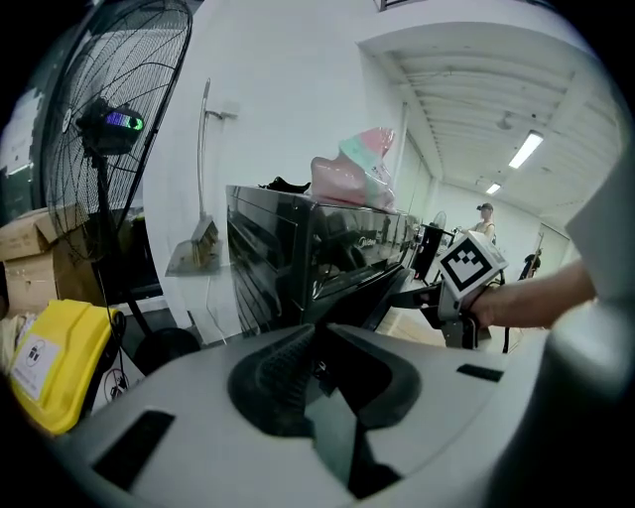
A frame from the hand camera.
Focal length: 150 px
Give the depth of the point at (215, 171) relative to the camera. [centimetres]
56.3 centimetres.

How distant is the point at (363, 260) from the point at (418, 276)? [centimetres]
302.0 centimetres.

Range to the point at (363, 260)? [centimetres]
23.3 centimetres.

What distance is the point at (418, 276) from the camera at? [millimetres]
2572 millimetres.

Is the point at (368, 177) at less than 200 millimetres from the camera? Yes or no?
Yes.

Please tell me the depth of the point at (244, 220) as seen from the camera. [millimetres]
309 millimetres.

